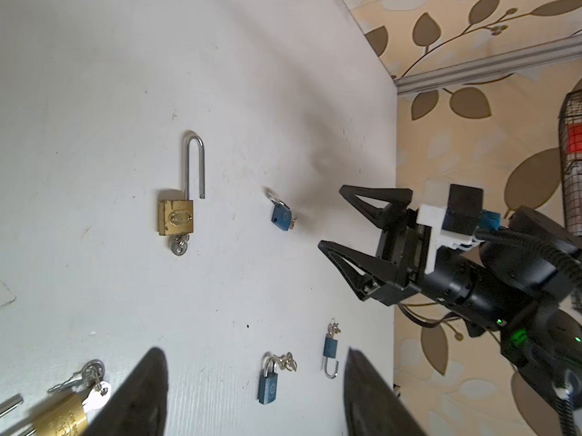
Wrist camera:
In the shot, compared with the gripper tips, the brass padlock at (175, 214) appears higher.
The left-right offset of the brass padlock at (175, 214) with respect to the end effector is 6 cm left.
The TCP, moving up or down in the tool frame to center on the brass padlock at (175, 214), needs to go 4 cm down.
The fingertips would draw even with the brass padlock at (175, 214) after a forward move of 15 cm.
